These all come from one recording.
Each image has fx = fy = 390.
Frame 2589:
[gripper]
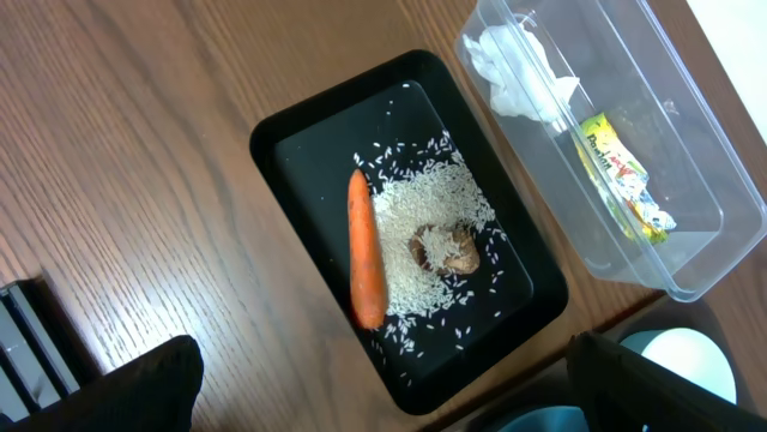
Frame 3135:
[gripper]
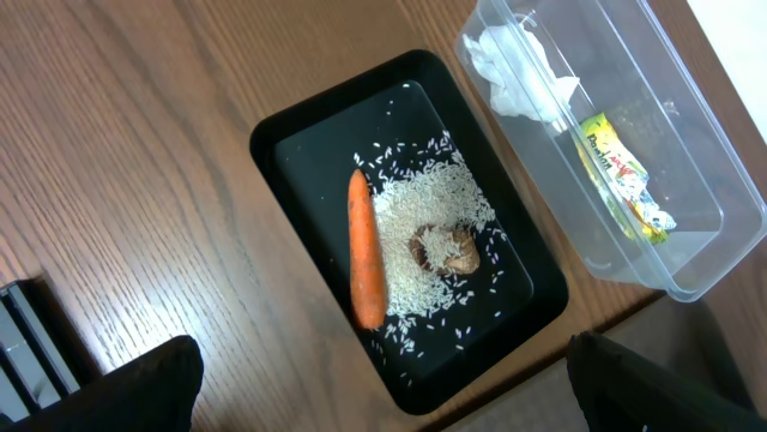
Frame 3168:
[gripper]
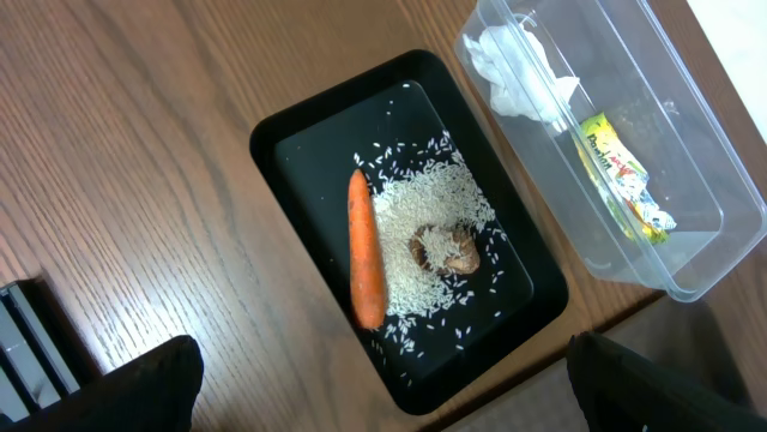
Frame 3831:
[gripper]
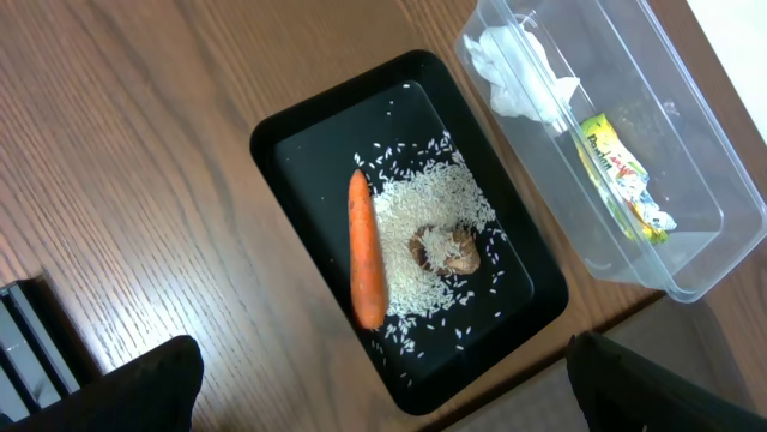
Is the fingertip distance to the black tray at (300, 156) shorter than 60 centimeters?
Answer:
yes
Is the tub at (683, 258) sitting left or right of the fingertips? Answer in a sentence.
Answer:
Aligning the TCP with the tub at (683, 258) requires a shift to the right.
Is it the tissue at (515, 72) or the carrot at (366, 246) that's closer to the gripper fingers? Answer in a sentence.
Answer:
When the tissue at (515, 72) and the carrot at (366, 246) are compared by distance to the fingertips, the closer is the carrot.
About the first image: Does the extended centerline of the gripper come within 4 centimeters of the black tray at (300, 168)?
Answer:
no
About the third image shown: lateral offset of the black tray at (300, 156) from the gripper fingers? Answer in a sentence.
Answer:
Taken left-right from the claw, the black tray at (300, 156) is located 7.7 centimeters left.
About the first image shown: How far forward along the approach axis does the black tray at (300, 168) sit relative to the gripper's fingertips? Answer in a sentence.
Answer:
The along-axis distance from the fingertips to the black tray at (300, 168) works out to 25.7 centimeters.
